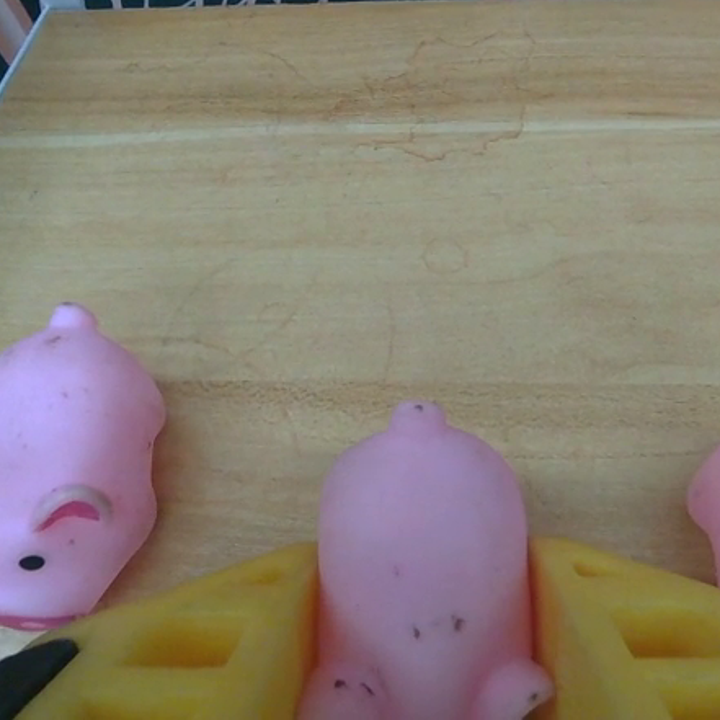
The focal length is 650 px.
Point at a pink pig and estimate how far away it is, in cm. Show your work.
Position in the image: (415, 539)
Opposite edges: (319, 560), (528, 560)
Size in pixels = 528 - 319 = 209 px
Physical size ~ 2.7 cm
Distance from the camera = focal length * physical size / size in pixels = 650 * 2.7 / 209 = 8.4 cm
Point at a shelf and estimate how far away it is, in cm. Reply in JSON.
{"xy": [379, 149], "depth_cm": 15.6}
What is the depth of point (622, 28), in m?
0.174
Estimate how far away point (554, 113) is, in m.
0.159
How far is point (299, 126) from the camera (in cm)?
16.2
